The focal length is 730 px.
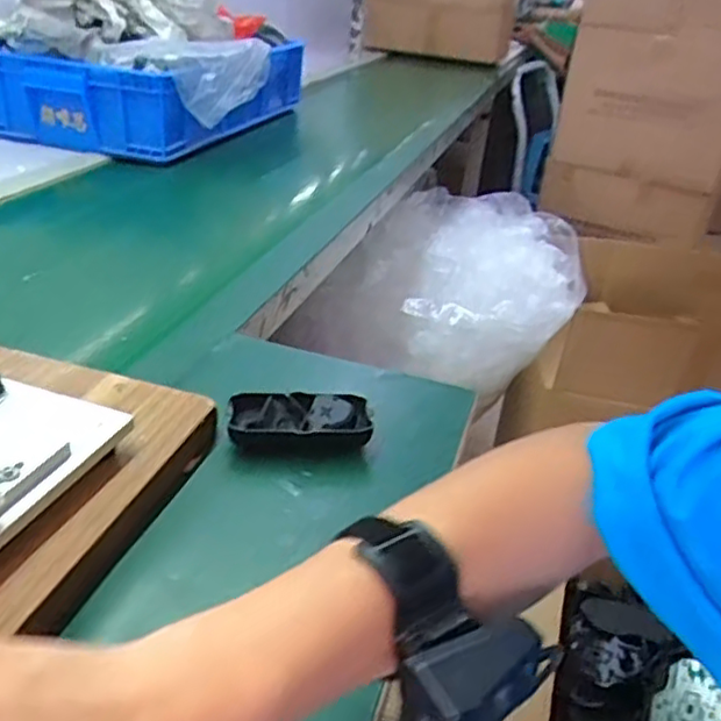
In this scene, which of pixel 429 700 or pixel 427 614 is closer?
pixel 429 700

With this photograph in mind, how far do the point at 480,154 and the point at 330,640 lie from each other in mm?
1982

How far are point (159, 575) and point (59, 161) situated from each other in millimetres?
967

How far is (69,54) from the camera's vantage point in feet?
3.791

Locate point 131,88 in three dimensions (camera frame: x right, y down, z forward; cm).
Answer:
(-34.8, -41.4, 110.9)

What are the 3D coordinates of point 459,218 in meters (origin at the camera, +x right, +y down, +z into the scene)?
(0.223, -0.320, 1.632)

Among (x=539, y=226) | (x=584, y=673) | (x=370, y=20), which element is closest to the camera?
(x=584, y=673)

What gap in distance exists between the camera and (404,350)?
1409 mm

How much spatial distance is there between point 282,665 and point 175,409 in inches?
11.90

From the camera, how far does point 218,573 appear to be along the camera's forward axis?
17.54 inches

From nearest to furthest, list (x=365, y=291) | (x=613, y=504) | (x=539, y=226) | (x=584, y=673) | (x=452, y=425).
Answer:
(x=613, y=504) < (x=452, y=425) < (x=584, y=673) < (x=365, y=291) < (x=539, y=226)

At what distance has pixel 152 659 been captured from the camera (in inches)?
10.22

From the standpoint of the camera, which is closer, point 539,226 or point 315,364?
point 315,364

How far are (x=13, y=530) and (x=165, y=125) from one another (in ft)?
2.992

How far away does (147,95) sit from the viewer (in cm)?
111.9

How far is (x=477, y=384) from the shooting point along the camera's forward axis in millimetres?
1572

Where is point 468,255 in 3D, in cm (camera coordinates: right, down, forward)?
(22.1, -21.6, 149.3)

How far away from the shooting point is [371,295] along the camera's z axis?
1.377 metres

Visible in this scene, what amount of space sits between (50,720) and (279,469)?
12.48 inches

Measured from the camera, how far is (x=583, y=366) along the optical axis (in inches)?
53.80

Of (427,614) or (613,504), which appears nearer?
(427,614)

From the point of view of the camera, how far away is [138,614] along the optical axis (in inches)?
16.29

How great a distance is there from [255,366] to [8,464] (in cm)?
27.8
